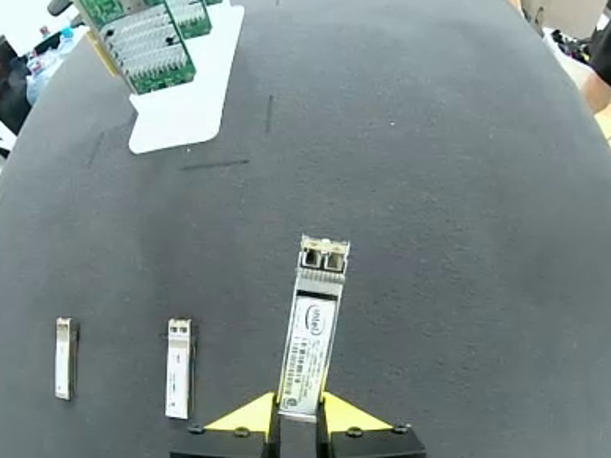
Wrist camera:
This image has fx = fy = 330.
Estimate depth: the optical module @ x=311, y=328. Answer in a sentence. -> In this image, the depth of the optical module @ x=311, y=328 is roughly 3.6 in.
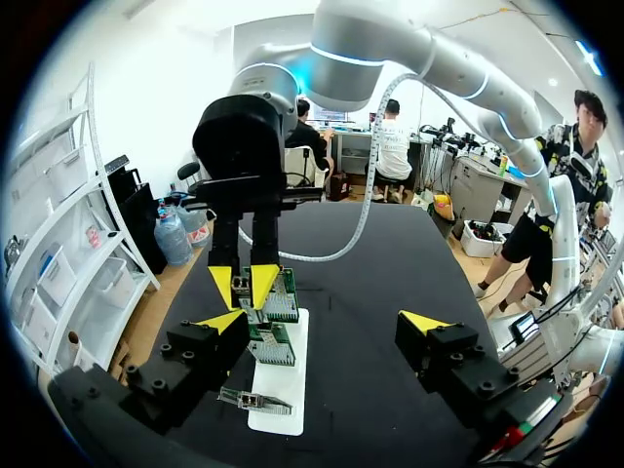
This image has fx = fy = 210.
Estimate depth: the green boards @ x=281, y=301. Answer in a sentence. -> In this image, the depth of the green boards @ x=281, y=301 is roughly 11.1 in.
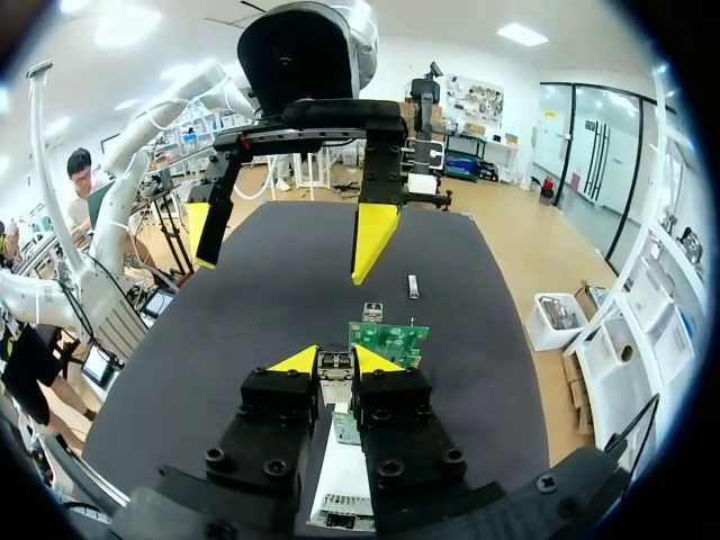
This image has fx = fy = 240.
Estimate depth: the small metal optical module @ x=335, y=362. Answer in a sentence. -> In this image, the depth of the small metal optical module @ x=335, y=362 is roughly 4.0 in.
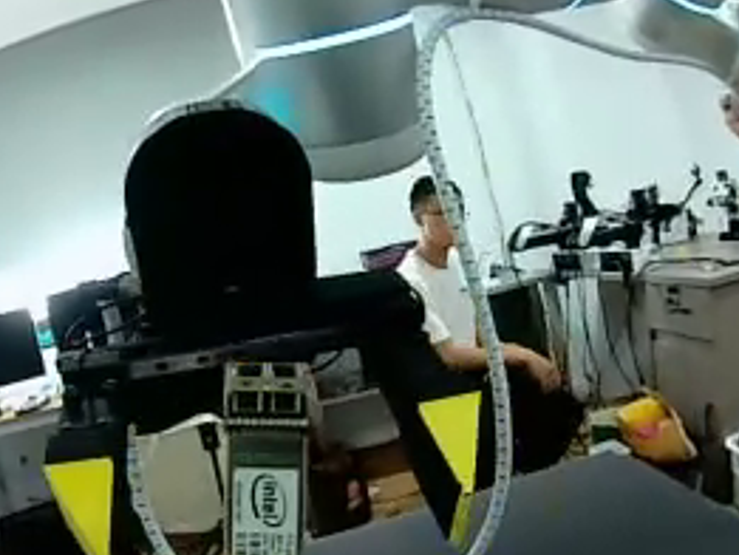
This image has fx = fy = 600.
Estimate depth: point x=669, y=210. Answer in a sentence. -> In this image, the depth of point x=669, y=210 is roughly 78.3 in.
